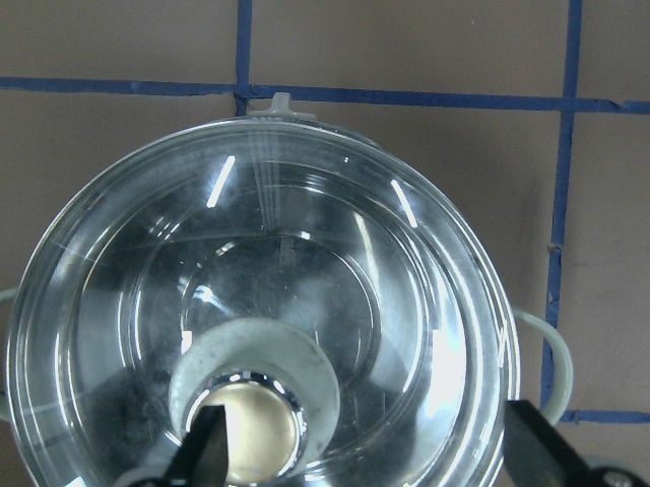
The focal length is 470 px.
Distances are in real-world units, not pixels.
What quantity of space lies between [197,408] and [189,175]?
0.12m

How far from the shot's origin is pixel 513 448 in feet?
0.46

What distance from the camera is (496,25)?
34.2 centimetres

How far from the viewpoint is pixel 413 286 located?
28.7 centimetres

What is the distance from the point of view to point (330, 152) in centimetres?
22.9

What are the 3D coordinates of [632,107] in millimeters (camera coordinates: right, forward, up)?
(224, 348, 99)

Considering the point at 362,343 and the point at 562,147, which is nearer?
the point at 362,343

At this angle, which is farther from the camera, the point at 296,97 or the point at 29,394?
the point at 296,97

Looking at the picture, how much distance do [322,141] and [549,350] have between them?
0.26 m

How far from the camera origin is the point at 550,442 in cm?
11.8

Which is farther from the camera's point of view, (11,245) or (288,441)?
(11,245)

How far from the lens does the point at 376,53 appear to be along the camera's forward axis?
0.34 meters

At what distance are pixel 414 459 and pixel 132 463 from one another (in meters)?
0.15

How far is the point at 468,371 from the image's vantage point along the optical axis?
0.797 ft

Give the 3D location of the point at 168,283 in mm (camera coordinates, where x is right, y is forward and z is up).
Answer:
(-101, 291, -27)

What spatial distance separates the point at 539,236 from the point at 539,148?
6.6 centimetres

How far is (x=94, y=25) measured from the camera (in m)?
0.34
